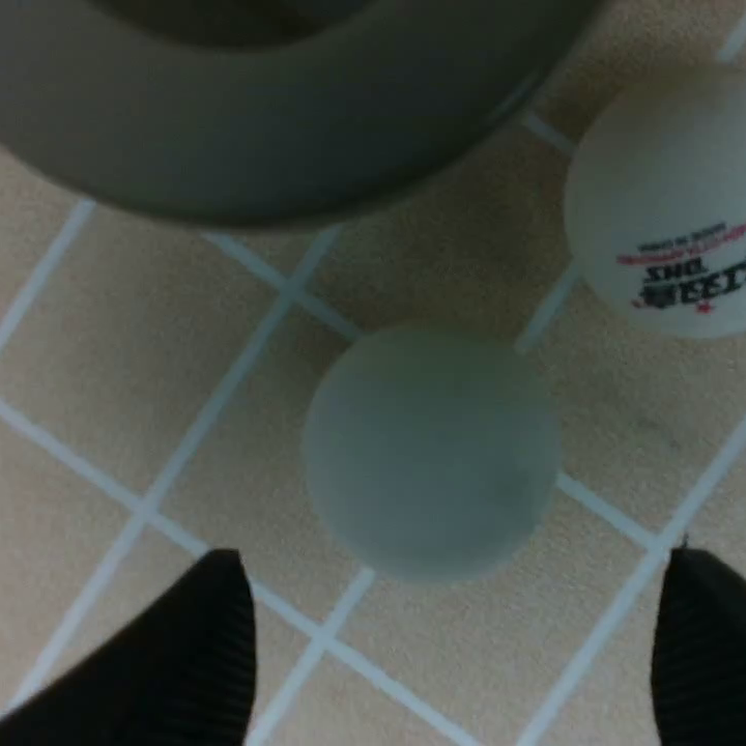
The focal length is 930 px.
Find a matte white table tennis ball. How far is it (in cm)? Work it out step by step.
Position in the image: (707, 182)
Opposite edges: (668, 334), (740, 73)
Apparent span = sqrt((740 - 668)^2 + (334 - 73)^2) = 271 px
Real span: about 3.7 cm
Depth = focal length * real span / apparent span = 930 * 3.7 / 271 = 12.7 cm
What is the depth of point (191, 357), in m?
0.169
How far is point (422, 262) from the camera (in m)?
0.165
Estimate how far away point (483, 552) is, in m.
0.137
